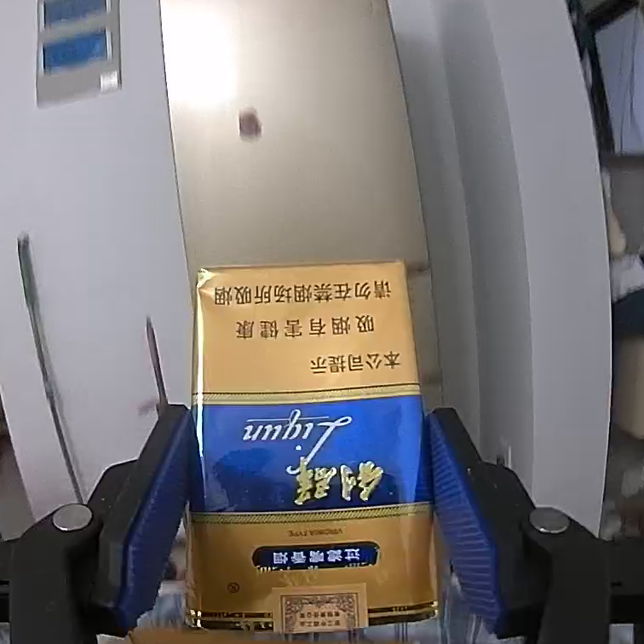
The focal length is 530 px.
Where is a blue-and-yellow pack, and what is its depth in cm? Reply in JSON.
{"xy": [313, 503], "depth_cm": 10.0}
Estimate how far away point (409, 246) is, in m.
1.101
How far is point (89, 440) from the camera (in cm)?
167.0
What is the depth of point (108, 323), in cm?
163.8
